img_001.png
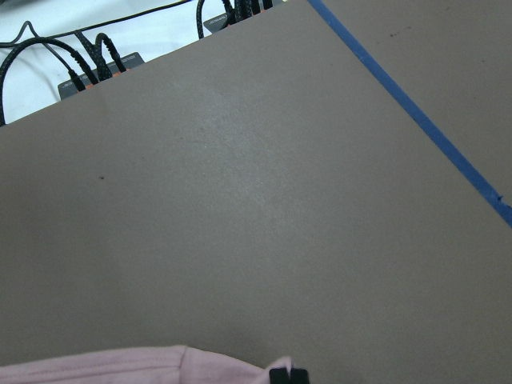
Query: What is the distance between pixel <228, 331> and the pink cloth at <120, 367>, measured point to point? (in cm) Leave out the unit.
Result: 6.1
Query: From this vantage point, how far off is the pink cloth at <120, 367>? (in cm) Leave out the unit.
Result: 19.9
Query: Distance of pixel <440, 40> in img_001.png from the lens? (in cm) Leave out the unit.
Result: 29.8
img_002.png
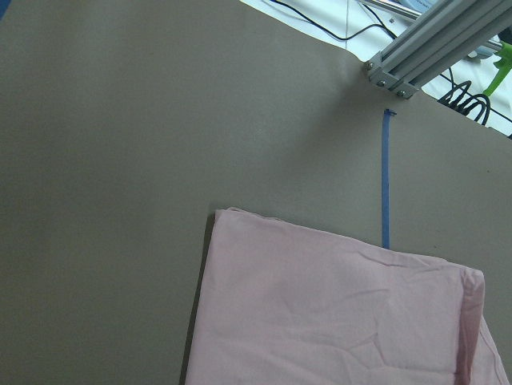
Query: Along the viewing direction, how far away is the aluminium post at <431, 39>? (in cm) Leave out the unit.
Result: 39.1
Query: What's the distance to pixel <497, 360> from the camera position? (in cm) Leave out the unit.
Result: 40.2
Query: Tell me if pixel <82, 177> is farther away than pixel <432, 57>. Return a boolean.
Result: False
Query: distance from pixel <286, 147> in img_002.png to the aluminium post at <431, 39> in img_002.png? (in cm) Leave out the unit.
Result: 19.3
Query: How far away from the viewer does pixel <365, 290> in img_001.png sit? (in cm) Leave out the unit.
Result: 21.5
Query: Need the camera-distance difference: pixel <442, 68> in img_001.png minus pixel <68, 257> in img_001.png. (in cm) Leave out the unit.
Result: 5.8
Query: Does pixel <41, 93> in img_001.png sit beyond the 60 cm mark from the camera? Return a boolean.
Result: False
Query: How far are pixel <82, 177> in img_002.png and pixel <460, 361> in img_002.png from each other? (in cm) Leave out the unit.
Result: 40.4
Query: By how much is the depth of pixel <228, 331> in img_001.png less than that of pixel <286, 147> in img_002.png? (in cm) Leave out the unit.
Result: 17.2
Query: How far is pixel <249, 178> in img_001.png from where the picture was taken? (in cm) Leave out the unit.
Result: 24.8
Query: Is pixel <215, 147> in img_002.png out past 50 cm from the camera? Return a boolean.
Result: False
